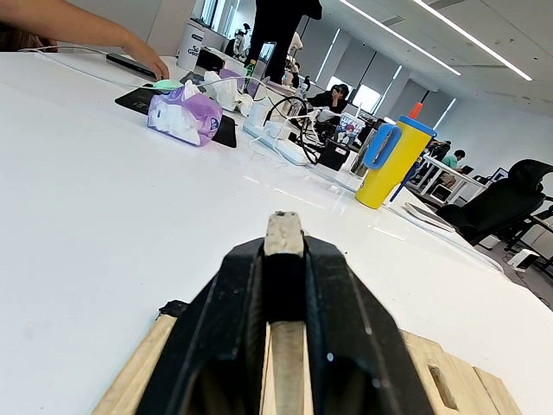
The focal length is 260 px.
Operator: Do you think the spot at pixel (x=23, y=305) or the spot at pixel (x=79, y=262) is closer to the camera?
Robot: The spot at pixel (x=23, y=305)
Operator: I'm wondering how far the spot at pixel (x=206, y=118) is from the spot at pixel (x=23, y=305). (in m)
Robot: 0.435 meters
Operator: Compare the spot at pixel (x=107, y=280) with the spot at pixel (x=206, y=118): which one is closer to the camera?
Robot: The spot at pixel (x=107, y=280)
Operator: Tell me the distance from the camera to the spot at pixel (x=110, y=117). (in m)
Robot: 0.433 meters
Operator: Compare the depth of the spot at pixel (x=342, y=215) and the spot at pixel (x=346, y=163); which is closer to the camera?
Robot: The spot at pixel (x=342, y=215)
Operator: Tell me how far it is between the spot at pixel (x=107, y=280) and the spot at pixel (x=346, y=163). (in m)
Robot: 0.913 meters
